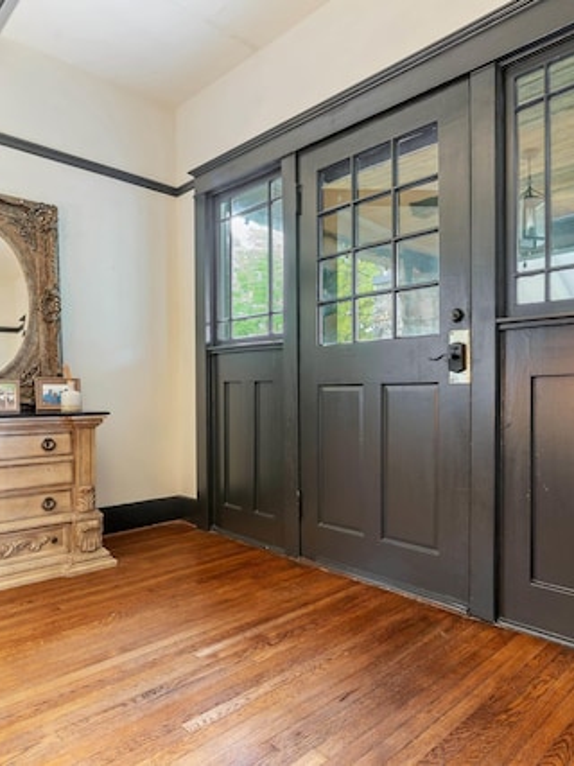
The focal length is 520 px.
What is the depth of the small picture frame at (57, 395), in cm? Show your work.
Endpoints: (34, 394), (80, 394)
Actual size ~ 26.3 cm
Size in the image = 80 - 34 = 46 px
Distance = focal length * actual size / size in the image = 520 * 26.3 / 46 = 297.3 cm
